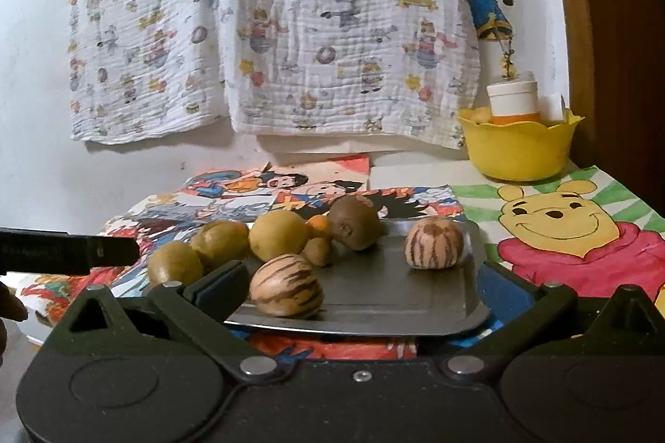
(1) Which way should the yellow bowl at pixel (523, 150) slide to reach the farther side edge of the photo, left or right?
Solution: left
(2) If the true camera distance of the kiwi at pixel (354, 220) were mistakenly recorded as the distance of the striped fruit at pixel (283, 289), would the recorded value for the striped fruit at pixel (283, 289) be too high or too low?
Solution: too high
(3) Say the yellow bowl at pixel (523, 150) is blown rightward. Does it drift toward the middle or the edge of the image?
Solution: the edge
